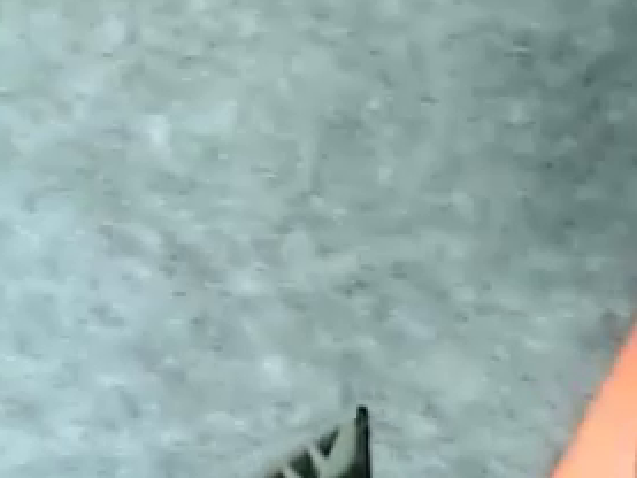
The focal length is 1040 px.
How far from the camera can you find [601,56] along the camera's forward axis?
0.440 ft

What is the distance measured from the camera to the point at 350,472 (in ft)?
0.372

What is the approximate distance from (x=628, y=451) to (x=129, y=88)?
96 mm

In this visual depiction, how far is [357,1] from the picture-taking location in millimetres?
151

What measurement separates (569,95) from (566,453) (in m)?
0.051

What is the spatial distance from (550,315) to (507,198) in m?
0.018

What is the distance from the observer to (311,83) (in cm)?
15.6

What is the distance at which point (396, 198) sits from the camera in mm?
153

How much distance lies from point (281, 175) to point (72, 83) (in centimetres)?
4.2

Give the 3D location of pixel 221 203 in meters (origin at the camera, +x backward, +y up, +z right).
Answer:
(-0.168, 0.006, -0.015)

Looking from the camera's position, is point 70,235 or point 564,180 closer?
point 564,180

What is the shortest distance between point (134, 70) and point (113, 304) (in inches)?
1.57

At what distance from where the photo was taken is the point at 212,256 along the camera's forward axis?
0.171 m

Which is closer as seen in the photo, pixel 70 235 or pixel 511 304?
pixel 511 304

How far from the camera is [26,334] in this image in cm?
19.4

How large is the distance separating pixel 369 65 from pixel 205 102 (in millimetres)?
29

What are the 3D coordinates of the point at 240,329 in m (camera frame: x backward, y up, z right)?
(-0.171, -0.015, -0.012)

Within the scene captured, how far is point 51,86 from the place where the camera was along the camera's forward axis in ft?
0.595

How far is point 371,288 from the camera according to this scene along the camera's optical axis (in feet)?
0.517

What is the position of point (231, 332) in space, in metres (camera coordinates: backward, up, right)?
(-0.172, -0.015, -0.014)

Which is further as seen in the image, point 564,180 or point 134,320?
point 134,320
